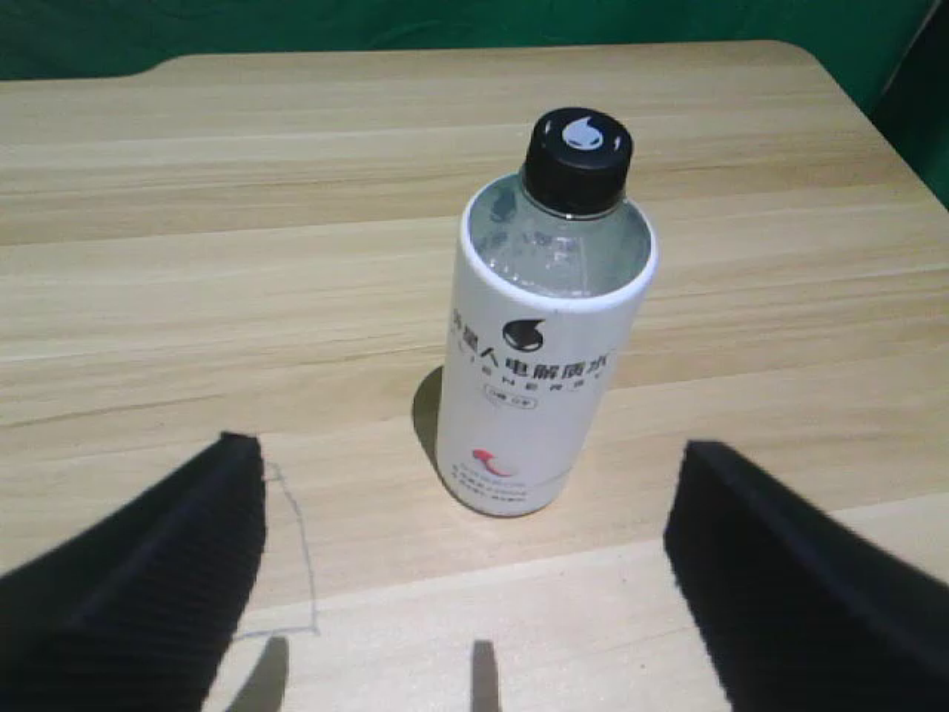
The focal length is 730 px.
How wide is the white bottle, so I know how far to open the claw? Give it in mm. Digits only. 60
Guess how far the white bottle is from the lens. Give it in mm. Digits only. 242
